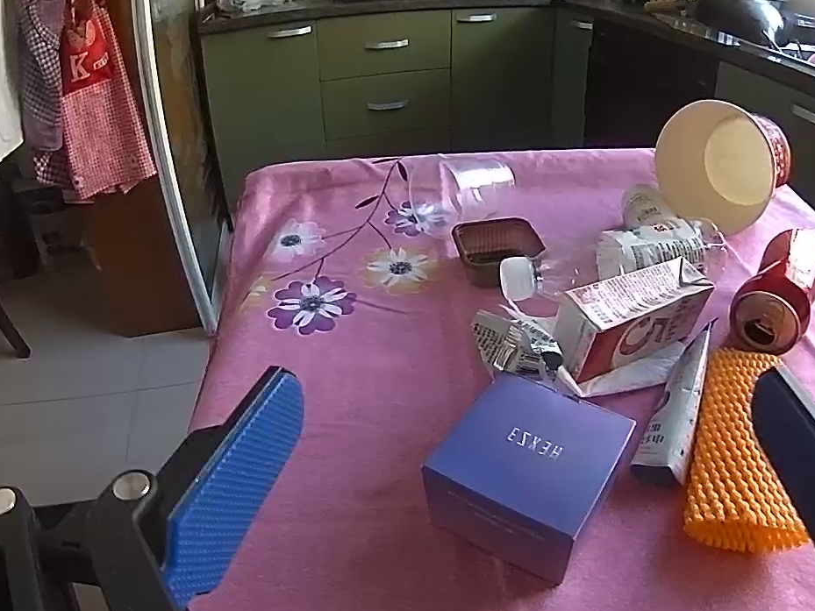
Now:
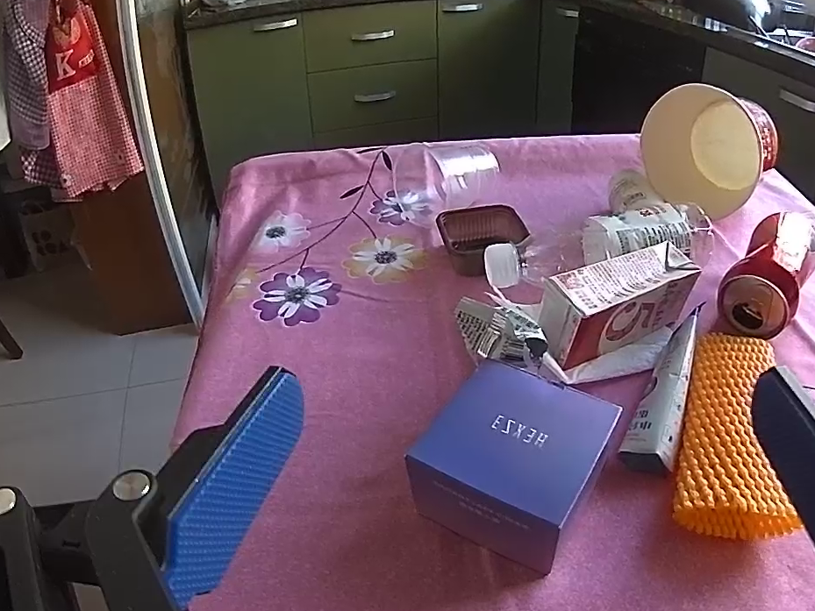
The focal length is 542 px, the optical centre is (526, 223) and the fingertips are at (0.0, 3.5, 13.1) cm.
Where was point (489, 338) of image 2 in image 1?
[505, 351]
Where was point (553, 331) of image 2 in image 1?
[568, 345]
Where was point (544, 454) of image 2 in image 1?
[558, 466]
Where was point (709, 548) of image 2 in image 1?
[718, 560]
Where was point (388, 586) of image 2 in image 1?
[403, 594]
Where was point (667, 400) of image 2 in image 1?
[679, 414]
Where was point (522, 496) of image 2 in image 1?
[536, 507]
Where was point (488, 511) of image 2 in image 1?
[502, 522]
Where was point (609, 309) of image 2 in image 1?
[624, 324]
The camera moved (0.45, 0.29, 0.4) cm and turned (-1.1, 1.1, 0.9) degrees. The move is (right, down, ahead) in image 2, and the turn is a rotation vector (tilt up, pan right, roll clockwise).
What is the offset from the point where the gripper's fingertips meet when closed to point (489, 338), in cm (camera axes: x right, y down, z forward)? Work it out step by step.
Match in image 1: (505, 351)
Lens distortion: small
Without the rotation = (505, 351) rotated by (1.1, -1.1, -0.9) degrees = (497, 341)
Disparity in x = 497 - 489 = 8 px, too small to triangulate
Depth by eye ≈ 29.1 cm
Right of the camera = (x - centre x) * depth / focal length = (489 - 526) * 29.1 / 542 = -2.0 cm
Down from the camera = (y - centre y) * depth / focal length = (338 - 223) * 29.1 / 542 = 6.2 cm
From the fingertips = (right, down, depth) - fingertips = (-2.0, 6.2, 29.1) - (0.0, 3.5, 13.1) = (-2.0, 2.7, 16.0) cm
Between the fingers? no
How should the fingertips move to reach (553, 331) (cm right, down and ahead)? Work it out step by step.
Match in image 1: (568, 345)
Lens distortion: small
Without the rotation = (568, 345) rotated by (1.1, -1.1, -0.9) degrees = (559, 333)
Disparity in x = 559 - 553 = 6 px, too small to triangulate
Depth by eye ≈ 32.7 cm
Right of the camera = (x - centre x) * depth / focal length = (553 - 526) * 32.7 / 542 = 1.6 cm
Down from the camera = (y - centre y) * depth / focal length = (331 - 223) * 32.7 / 542 = 6.5 cm
From the fingertips = (right, down, depth) - fingertips = (1.6, 6.5, 32.7) - (0.0, 3.5, 13.1) = (1.6, 3.0, 19.6) cm
Between the fingers? no
